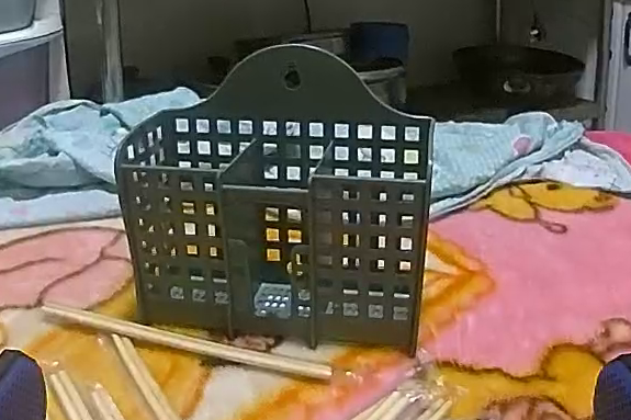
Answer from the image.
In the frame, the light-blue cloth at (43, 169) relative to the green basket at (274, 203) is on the left.
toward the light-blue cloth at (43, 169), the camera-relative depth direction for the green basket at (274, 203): farther
